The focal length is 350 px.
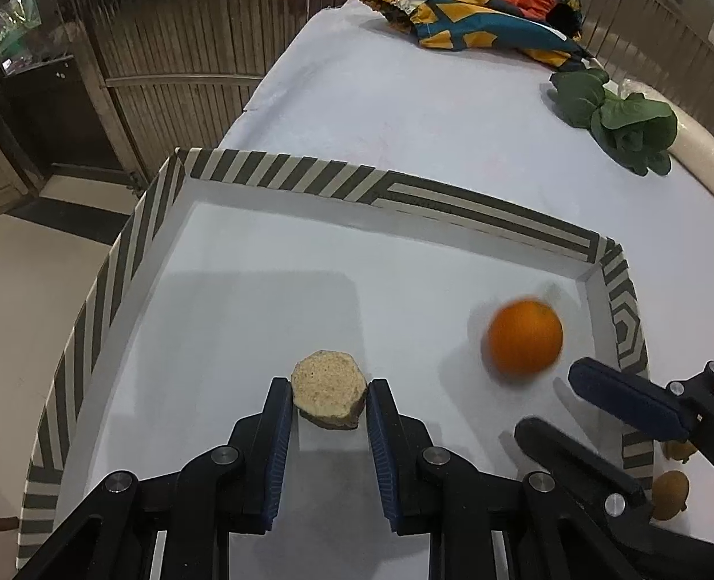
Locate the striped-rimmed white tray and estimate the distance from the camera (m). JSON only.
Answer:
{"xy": [389, 192], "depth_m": 0.150}

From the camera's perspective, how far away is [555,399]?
0.136 m

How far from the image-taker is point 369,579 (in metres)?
0.096

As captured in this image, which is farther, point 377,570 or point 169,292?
point 169,292

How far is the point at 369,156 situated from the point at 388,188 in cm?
6.1

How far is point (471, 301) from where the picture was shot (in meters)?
0.155

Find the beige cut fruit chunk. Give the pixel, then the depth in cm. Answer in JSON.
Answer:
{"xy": [329, 388], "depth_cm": 11.5}

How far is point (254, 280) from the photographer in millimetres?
149

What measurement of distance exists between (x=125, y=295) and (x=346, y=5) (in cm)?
47.1

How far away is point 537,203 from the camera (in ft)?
0.646

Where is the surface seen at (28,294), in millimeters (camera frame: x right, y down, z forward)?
(-1223, -4, 895)

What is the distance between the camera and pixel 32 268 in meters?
0.947

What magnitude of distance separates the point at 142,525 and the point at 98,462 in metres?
0.074

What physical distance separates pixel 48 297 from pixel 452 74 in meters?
1.361

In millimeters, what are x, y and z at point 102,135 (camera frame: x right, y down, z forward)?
(-887, -572, 927)

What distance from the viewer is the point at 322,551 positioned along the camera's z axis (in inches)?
3.93

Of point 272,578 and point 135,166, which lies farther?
point 135,166

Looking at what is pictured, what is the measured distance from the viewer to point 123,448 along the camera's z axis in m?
0.106

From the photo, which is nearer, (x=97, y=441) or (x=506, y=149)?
(x=97, y=441)
